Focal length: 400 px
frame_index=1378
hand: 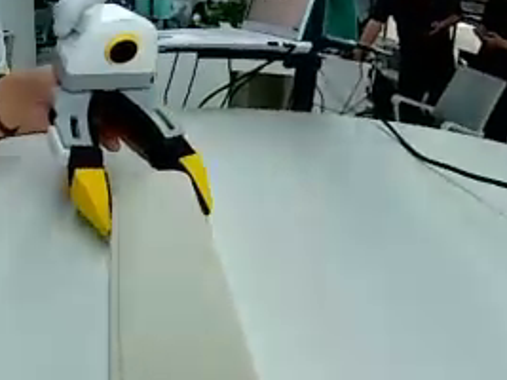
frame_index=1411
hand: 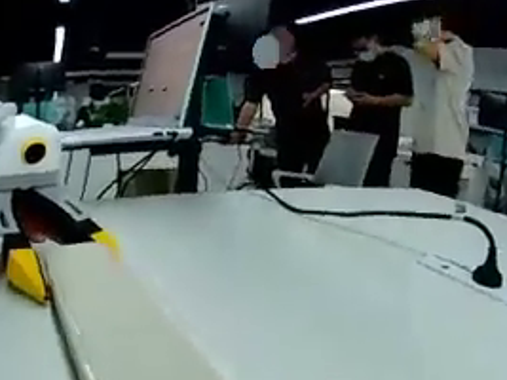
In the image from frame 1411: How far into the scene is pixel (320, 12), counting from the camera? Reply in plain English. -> 487.1 cm, roughly.
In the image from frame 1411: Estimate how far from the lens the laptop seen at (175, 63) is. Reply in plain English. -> Its depth is about 77.2 cm.
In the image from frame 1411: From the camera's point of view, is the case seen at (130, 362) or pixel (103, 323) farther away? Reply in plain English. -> The more distant is pixel (103, 323).
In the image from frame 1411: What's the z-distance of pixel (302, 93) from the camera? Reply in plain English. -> 258.5 cm, roughly.
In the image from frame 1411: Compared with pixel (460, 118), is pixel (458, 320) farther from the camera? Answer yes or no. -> no
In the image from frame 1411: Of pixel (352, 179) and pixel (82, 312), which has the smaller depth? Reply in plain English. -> Pretty sure it's pixel (82, 312).
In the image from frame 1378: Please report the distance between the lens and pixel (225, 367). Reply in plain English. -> Approximately 13.8 cm.
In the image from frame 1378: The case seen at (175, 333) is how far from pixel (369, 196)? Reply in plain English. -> My estimate is 28.0 cm.
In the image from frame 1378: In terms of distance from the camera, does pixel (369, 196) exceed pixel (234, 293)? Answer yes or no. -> yes
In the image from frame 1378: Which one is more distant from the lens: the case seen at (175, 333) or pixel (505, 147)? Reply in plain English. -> Pixel (505, 147) is further away.
